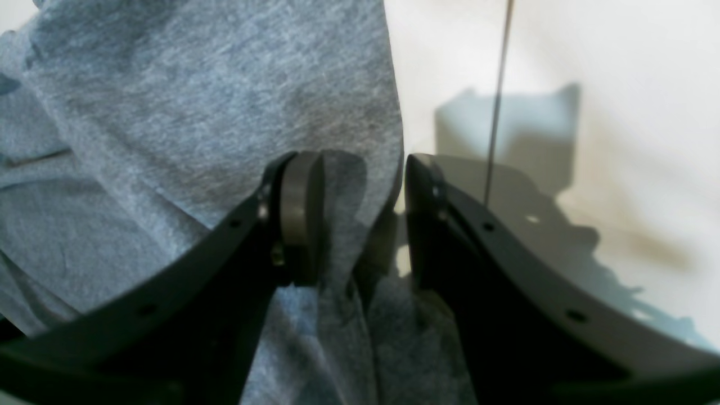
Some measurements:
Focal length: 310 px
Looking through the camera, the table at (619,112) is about 78 mm away.
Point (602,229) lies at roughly 89 mm from the camera.
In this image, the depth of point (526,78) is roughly 83 mm.
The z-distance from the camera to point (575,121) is 83 mm.
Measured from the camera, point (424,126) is 98 mm away.
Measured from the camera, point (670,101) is 74 mm away.
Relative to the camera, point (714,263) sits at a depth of 82 mm.
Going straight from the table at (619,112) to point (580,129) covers 9 mm.
